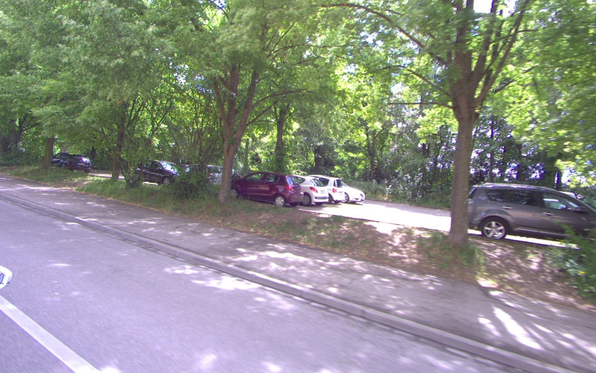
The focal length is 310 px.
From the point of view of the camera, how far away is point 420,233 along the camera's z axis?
9.08 m

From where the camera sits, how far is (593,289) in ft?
19.0

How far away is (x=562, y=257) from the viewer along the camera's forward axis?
7.05m

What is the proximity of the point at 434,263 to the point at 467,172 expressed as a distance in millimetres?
2313

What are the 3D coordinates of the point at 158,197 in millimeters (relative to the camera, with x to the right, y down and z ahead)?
(-6116, 96, 13302)

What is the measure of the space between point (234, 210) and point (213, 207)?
82 cm

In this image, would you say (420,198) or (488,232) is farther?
(420,198)

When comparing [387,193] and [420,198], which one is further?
[387,193]

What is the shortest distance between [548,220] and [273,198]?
9418 millimetres

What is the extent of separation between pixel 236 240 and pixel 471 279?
5.39 m

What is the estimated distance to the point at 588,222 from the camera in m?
8.10

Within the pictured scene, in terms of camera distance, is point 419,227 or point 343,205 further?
point 343,205

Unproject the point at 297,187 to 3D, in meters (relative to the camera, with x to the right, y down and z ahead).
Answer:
(-0.08, -0.29, 13.66)

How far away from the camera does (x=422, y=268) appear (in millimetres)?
6784

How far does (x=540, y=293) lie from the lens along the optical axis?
5801mm

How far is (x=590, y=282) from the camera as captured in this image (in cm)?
592

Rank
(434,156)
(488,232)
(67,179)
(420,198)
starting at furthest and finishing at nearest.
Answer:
(434,156) > (420,198) > (67,179) > (488,232)

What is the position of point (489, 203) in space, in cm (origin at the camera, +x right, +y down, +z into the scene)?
(573, 25, 922)

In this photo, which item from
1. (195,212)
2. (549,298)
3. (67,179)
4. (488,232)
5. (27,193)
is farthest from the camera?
(67,179)

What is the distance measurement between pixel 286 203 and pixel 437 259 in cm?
718

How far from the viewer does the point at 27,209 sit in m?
9.42

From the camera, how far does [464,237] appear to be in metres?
7.47

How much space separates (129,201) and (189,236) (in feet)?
20.5
